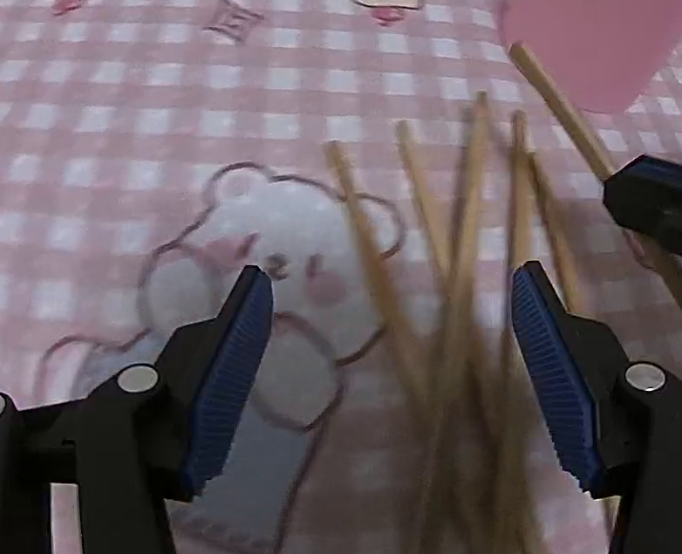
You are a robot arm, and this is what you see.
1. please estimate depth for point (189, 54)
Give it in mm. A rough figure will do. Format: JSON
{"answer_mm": 201}
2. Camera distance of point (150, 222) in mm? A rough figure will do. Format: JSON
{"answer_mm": 171}
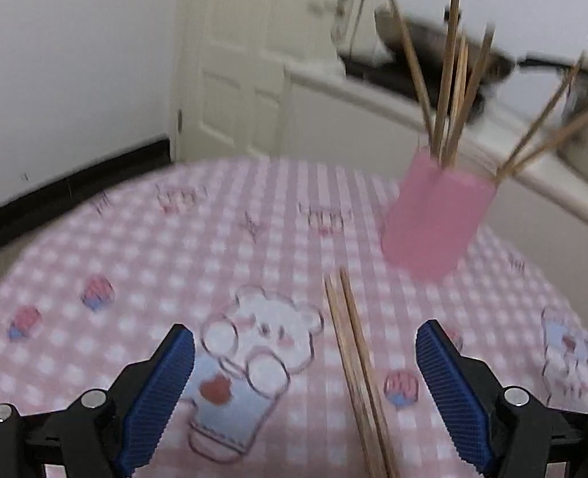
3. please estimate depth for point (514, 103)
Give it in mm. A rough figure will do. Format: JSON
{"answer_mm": 785}
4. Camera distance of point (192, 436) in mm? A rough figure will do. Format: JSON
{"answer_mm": 174}
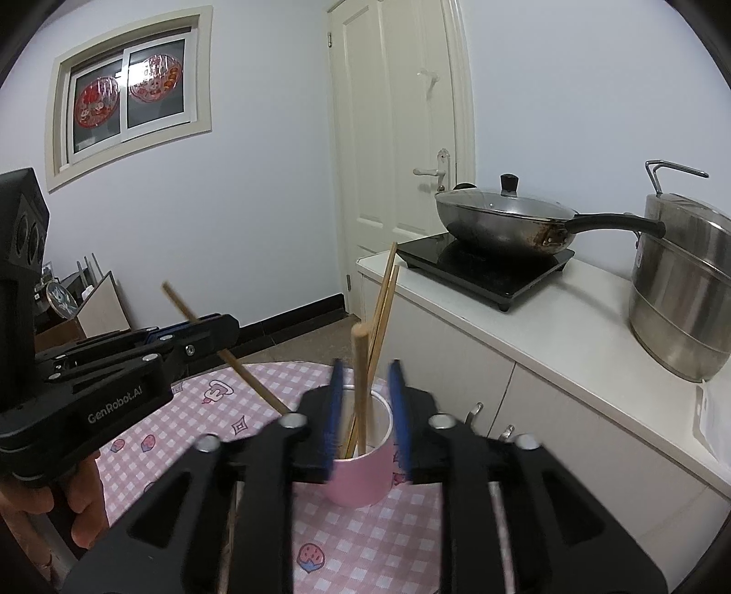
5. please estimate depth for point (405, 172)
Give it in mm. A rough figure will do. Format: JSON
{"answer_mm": 1073}
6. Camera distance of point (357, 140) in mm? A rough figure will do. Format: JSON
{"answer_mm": 1270}
